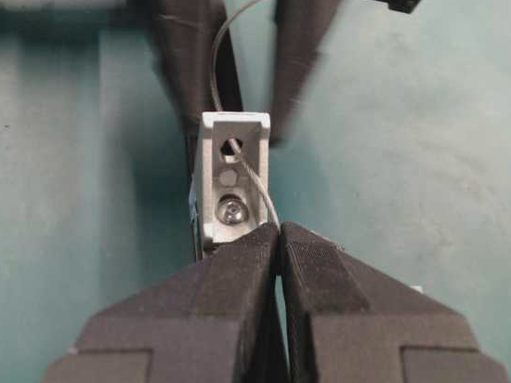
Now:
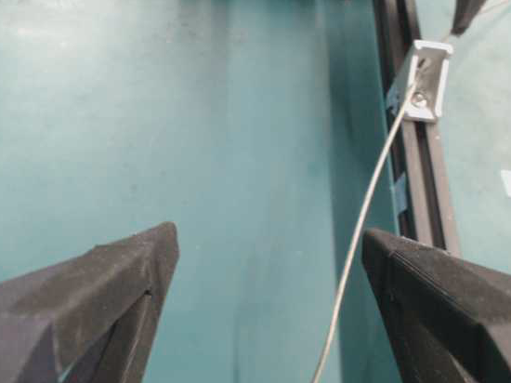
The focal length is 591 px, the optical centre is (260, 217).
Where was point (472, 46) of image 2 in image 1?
[334, 94]
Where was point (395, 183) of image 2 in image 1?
hidden
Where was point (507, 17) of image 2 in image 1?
[379, 46]
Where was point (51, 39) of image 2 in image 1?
out of view
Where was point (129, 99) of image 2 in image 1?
out of view
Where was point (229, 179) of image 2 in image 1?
out of view
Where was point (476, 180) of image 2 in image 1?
hidden
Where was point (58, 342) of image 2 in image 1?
on the gripper
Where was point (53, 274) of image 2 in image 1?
on the gripper
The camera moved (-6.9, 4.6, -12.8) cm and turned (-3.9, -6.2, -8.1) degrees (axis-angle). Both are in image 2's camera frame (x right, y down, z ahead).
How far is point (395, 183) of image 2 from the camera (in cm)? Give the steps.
In image 1: hidden, so can't triangulate
Estimated depth ≈ 29.0 cm
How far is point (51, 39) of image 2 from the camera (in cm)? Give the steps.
In image 1: out of view, so can't triangulate
Estimated depth ≈ 33.2 cm
